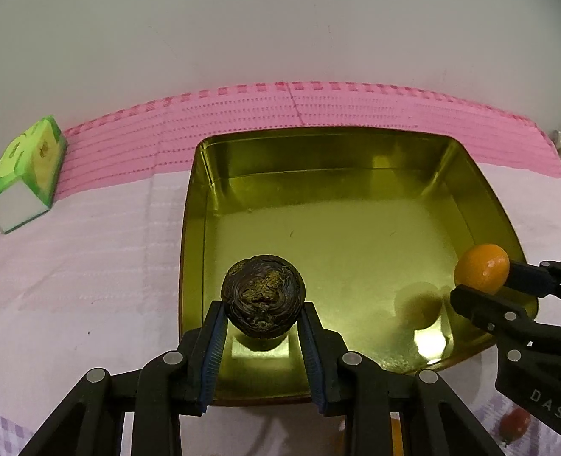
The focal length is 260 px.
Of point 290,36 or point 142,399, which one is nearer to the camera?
point 142,399

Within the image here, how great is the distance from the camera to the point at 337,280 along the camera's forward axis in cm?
17.6

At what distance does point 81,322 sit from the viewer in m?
0.149

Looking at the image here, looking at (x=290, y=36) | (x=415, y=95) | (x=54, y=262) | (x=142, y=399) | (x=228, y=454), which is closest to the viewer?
(x=142, y=399)

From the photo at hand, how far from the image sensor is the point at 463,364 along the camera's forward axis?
0.454 ft

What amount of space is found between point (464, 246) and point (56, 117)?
0.556m

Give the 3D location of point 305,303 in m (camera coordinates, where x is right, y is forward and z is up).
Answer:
(0.012, 0.116, -0.034)

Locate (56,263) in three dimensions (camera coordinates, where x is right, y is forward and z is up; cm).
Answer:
(-20.6, 17.5, -3.0)

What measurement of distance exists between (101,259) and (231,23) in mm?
300

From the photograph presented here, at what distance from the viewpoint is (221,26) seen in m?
0.246

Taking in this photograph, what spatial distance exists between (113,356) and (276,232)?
15.2cm

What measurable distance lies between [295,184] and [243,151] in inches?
2.09

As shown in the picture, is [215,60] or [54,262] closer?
[54,262]

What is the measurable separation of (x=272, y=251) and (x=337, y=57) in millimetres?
286

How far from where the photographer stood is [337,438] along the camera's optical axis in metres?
0.118

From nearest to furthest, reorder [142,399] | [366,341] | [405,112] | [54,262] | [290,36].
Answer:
[142,399], [366,341], [54,262], [290,36], [405,112]

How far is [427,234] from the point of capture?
7.78 inches

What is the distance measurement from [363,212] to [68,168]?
343mm

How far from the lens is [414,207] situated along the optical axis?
0.697ft

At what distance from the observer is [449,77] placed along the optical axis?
314 millimetres

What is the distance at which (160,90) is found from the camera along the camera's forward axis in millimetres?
298

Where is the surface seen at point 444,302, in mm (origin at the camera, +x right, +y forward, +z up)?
(127, 166, -55)

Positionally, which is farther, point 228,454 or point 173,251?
point 173,251
